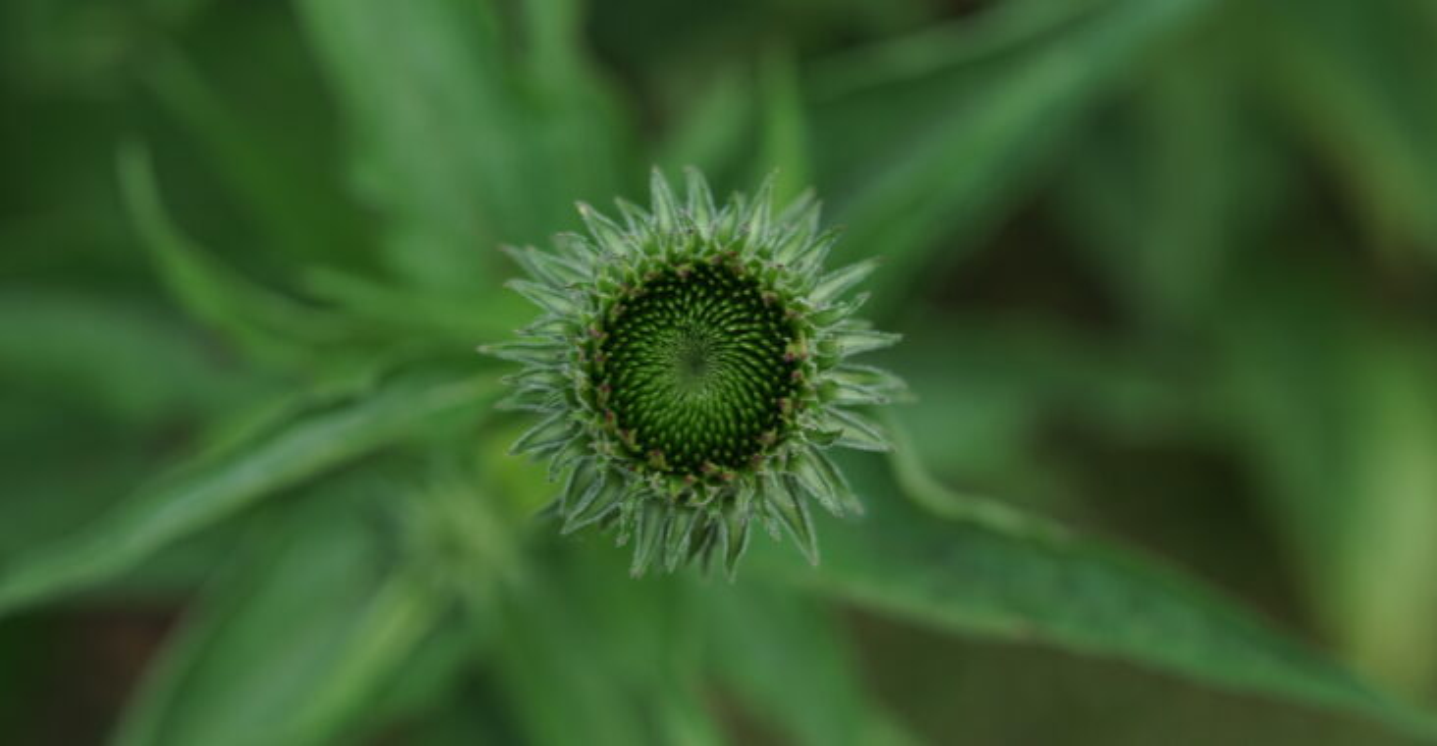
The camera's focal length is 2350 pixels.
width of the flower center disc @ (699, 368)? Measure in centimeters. 1.5 cm
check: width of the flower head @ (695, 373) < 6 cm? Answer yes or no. Yes
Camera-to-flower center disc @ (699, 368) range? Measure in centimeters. 16.5 cm
